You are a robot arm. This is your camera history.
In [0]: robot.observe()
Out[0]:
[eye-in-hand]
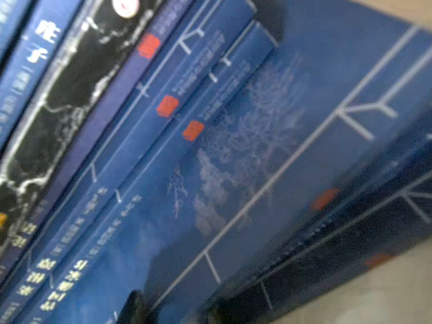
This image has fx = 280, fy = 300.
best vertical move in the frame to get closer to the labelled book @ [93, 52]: up
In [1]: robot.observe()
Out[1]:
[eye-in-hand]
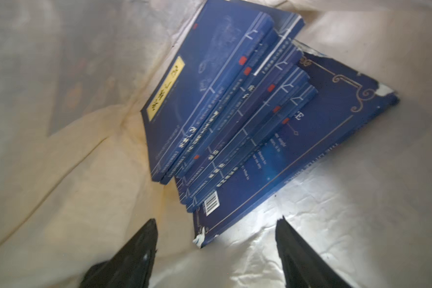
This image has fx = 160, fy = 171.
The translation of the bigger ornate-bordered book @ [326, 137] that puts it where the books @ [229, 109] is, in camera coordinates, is 8 centimeters left, 3 centimeters up and 3 centimeters forward.
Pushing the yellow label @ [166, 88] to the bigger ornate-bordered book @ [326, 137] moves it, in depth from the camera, closer
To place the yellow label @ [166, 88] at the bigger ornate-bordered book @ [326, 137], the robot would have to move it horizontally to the right in the image.
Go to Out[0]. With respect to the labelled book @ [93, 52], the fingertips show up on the right side of the frame.
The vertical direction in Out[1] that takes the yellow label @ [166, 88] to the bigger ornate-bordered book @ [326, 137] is down.
